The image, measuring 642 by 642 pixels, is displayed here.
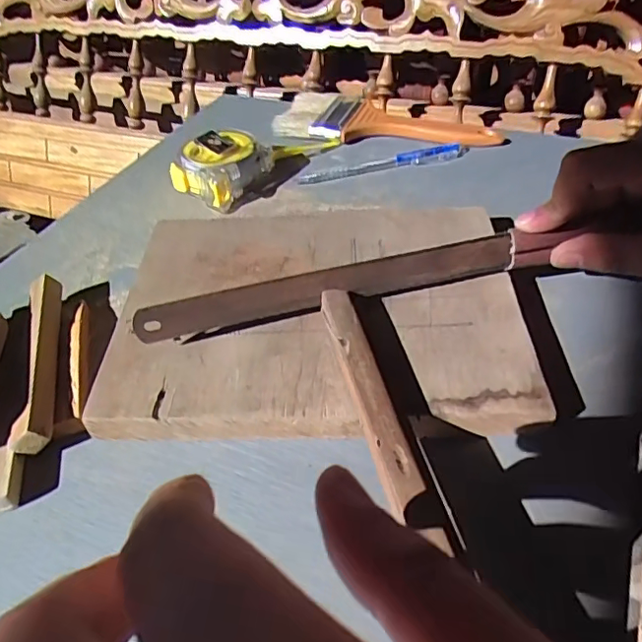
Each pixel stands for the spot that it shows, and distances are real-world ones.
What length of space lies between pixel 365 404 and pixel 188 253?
0.165m

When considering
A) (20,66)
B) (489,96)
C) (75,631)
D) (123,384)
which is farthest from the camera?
(20,66)

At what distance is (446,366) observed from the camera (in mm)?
263

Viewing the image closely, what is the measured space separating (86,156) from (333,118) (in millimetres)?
663

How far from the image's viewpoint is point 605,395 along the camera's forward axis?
0.881ft

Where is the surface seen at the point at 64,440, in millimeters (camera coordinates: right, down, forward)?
(-126, 59, 269)

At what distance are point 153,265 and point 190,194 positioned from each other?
0.365ft

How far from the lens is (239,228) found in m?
0.352

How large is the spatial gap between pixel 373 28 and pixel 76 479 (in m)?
0.713

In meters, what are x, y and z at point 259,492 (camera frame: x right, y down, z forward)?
(-0.028, 0.077, 0.247)

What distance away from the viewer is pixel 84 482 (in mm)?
256

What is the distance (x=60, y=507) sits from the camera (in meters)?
0.249

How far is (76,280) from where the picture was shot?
1.191ft

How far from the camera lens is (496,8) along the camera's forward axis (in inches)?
27.06

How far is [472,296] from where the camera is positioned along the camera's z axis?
29.8 centimetres

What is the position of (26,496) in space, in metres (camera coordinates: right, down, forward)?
(-0.135, 0.081, 0.251)

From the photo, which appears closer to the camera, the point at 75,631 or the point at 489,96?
the point at 75,631

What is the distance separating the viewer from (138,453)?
0.868ft

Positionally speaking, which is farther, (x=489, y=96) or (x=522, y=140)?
(x=489, y=96)

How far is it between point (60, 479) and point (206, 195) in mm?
226

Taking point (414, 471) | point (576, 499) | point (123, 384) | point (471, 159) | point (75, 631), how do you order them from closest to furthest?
point (75, 631)
point (414, 471)
point (576, 499)
point (123, 384)
point (471, 159)

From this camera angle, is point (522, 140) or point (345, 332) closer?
point (345, 332)

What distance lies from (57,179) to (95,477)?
35.44 inches
